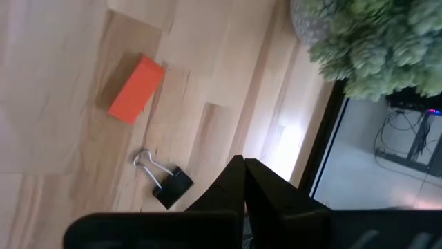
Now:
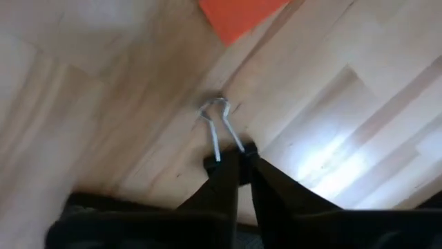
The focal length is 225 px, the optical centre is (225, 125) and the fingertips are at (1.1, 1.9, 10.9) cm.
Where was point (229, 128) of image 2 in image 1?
[158, 165]
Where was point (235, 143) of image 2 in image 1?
[167, 172]
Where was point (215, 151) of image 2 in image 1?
[156, 183]
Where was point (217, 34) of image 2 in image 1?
[124, 121]
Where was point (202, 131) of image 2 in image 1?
[142, 175]
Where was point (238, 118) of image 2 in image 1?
[160, 157]
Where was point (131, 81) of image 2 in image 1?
[87, 165]
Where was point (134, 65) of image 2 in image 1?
[85, 156]
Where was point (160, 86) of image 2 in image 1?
[105, 160]
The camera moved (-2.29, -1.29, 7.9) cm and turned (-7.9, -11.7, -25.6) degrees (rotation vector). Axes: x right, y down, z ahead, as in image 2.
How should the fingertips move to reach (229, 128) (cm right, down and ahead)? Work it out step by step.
Same point in image 1: (158, 165)
Lens distortion: small
Without the rotation = (158, 165) rotated by (7.9, 11.7, 25.6) degrees = (201, 112)
Disparity in x = 201 - 229 = -28 px
Pixels from centre = 201 - 225 = -24 px
Depth = (focal length × move right - pixels from centre × move ahead) / disparity = (225 × (-2.29) - (-24) × 7.9) / (-28) = (-515.25 - (-189.6)) / (-28) = -325.65 / (-28) = 11.6 cm
Right of the camera = (x - centre x) × depth / focal length = (229 - 225) × 11.6 / 225 = 0.2 cm
Down from the camera = (y - centre y) × depth / focal length = (128 - 125) × 11.6 / 225 = 0.2 cm
From the fingertips = (right, down, depth) - fingertips = (0.2, 0.2, 11.6) - (1.1, 1.9, 10.9) = (-0.9, -1.7, 0.7) cm
Between the fingers? maybe
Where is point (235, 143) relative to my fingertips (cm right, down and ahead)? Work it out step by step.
Same point in image 1: (167, 172)
Lens distortion: small
Without the rotation = (167, 172) rotated by (7.9, 11.7, 25.6) degrees = (206, 122)
Disparity in x = 206 - 235 = -29 px
Pixels from centre = 206 - 225 = -19 px
Depth = (focal length × move right - pixels from centre × move ahead) / disparity = (225 × (-2.29) - (-19) × 7.9) / (-29) = (-515.25 - (-150.1)) / (-29) = -365.15 / (-29) = 12.6 cm
Right of the camera = (x - centre x) × depth / focal length = (235 - 225) × 12.6 / 225 = 0.6 cm
Down from the camera = (y - centre y) × depth / focal length = (143 - 125) × 12.6 / 225 = 1.0 cm
From the fingertips = (right, down, depth) - fingertips = (0.6, 1.0, 12.6) - (1.1, 1.9, 10.9) = (-0.5, -0.9, 1.7) cm
Between the fingers? no
